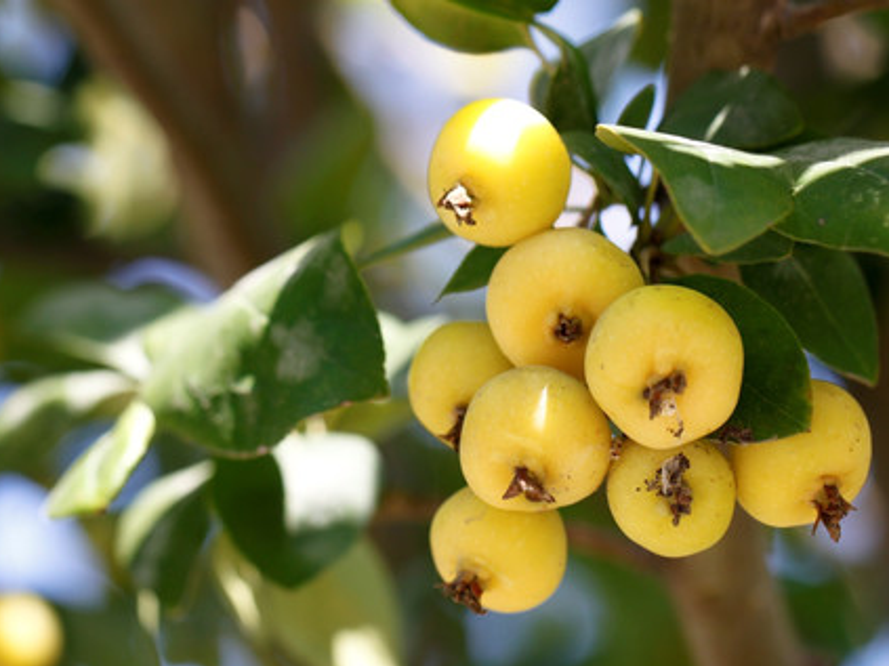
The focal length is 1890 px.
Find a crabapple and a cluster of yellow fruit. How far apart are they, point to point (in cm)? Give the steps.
Crabapple: at (808, 465), depth ≈ 30.4 cm
Cluster of yellow fruit: at (589, 385), depth ≈ 29.4 cm
Gap across the image ≈ 3.8 cm
Depth gap = 30.4 − 29.4 = 1.0 cm
Total distance = √(gap across the image² + depth gap²) = √(3.8² + 1.0²) = 3.9 cm
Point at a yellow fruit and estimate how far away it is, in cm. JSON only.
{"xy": [665, 364], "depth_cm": 28.5}
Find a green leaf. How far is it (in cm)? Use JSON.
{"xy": [267, 354], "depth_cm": 32.9}
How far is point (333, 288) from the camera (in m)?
0.331
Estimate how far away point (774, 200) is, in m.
0.287
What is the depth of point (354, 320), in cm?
32.6
